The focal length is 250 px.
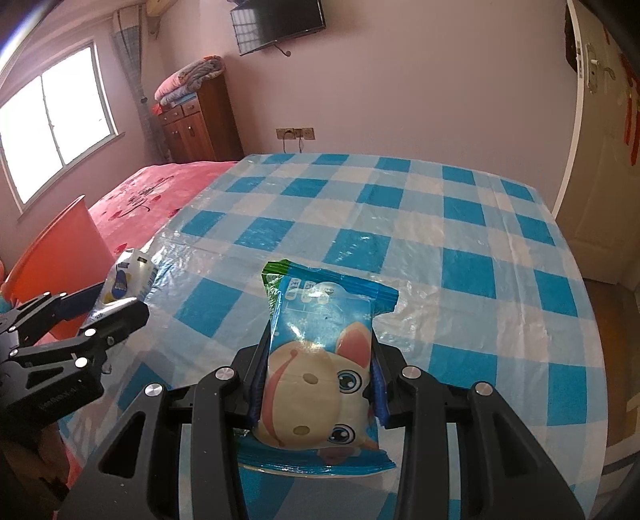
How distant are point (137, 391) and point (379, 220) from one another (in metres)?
0.31

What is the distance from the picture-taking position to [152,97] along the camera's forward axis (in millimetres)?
1718

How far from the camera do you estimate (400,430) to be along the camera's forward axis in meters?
0.12

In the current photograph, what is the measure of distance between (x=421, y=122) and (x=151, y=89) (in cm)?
272.3

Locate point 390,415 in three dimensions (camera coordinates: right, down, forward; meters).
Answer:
(0.021, 0.046, 0.063)

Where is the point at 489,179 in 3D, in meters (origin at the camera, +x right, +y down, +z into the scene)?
(0.284, -0.145, 0.332)

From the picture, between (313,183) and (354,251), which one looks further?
(313,183)

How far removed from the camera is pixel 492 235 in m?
0.24

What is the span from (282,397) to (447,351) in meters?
0.14

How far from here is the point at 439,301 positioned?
19.0 cm

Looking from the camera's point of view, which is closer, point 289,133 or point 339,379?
point 339,379

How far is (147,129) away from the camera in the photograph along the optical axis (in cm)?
188.7

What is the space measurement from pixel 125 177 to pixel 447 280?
2989 millimetres

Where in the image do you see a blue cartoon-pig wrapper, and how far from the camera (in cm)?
[320,356], 8.7 cm

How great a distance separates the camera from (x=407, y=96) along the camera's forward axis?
103.9 centimetres

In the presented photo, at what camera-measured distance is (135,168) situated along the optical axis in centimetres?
198.4

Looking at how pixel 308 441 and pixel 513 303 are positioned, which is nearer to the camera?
pixel 308 441

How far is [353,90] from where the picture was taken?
1171 mm
